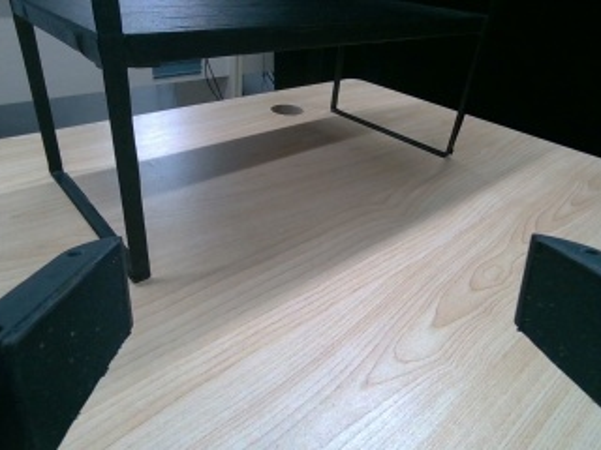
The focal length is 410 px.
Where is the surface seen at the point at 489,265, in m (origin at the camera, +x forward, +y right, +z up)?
(0.412, 0.186, -0.040)

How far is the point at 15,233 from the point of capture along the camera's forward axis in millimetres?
381

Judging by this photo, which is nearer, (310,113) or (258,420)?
(258,420)

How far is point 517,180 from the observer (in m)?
0.60

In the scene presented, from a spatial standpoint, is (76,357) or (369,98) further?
(369,98)

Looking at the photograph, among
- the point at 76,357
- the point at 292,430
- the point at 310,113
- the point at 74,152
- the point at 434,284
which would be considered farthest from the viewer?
the point at 310,113

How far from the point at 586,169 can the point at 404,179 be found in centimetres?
32.0

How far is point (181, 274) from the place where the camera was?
1.165 feet

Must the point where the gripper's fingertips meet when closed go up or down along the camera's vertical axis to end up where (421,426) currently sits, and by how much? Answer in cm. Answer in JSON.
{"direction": "down", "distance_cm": 11.8}

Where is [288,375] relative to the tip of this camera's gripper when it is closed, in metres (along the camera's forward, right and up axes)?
(0.165, -0.012, -0.096)

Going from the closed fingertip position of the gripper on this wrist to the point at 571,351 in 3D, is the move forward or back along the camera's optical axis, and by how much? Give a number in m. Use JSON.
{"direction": "back", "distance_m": 0.030}

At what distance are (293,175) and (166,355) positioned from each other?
317mm

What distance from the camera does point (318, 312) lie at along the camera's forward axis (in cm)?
33.4

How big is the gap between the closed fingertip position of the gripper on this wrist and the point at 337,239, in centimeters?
31.2

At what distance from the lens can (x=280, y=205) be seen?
0.47m

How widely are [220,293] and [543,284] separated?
283 mm

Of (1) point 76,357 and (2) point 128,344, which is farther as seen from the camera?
(2) point 128,344

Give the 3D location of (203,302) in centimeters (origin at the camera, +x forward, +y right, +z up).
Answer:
(32.9, -7.9, -6.4)

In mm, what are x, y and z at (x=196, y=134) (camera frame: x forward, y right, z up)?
(638, -166, 144)

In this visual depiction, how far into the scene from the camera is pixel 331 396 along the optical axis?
268 mm

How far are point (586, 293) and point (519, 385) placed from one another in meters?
0.25

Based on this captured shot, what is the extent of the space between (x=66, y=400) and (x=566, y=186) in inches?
26.64

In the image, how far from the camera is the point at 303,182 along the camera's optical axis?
525 millimetres

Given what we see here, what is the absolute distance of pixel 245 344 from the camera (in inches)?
11.81

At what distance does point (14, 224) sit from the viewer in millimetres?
393

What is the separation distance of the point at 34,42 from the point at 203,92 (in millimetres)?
1617

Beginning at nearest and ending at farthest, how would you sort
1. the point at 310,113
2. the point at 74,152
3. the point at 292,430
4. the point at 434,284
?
the point at 292,430, the point at 434,284, the point at 74,152, the point at 310,113
